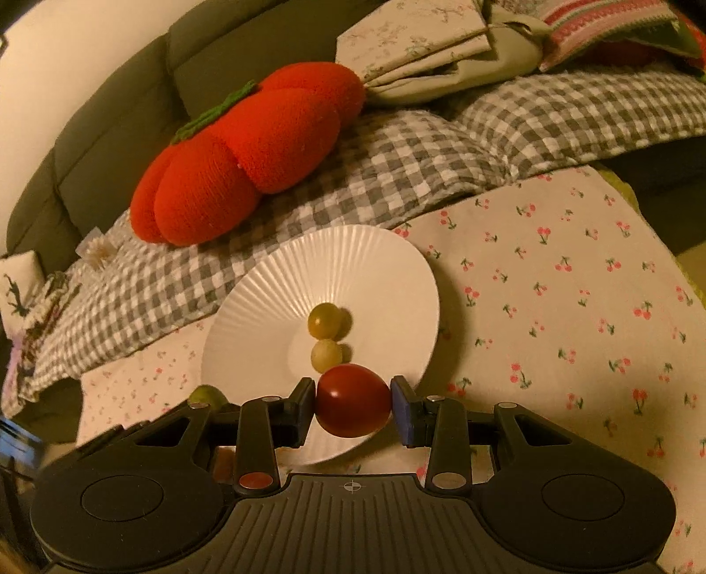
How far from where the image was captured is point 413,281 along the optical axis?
0.237 meters

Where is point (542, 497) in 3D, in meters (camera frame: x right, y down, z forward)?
(0.036, 0.036, 0.047)

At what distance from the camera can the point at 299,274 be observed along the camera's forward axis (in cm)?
31.0

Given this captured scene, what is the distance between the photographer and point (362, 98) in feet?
1.143

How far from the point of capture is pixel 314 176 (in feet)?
1.159

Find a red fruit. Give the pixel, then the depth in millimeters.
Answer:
(353, 406), 124 millimeters

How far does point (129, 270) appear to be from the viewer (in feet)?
1.374

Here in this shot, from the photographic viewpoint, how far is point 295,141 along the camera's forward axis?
291mm

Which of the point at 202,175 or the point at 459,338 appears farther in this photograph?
the point at 202,175

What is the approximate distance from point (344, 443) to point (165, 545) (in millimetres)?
158

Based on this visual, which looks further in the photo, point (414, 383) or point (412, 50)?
point (412, 50)

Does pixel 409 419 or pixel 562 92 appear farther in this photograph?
pixel 562 92

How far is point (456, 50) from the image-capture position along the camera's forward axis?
320mm

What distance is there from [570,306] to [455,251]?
11.2 centimetres

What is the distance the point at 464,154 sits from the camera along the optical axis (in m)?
0.309

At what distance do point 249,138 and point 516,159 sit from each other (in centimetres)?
26.8

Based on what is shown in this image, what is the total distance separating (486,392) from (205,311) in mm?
314

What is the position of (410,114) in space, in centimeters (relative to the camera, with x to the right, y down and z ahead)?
(7.6, -26.1, 39.4)
